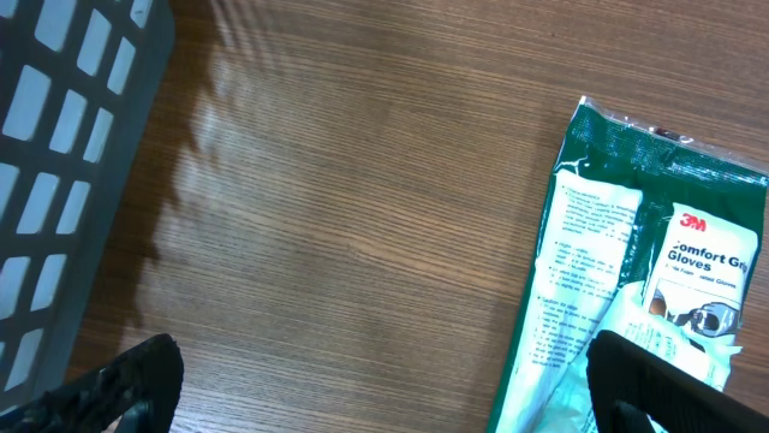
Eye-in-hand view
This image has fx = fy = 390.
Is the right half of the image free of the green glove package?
no
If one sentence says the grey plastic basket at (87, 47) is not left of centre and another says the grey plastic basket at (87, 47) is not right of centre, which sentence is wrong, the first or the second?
the first
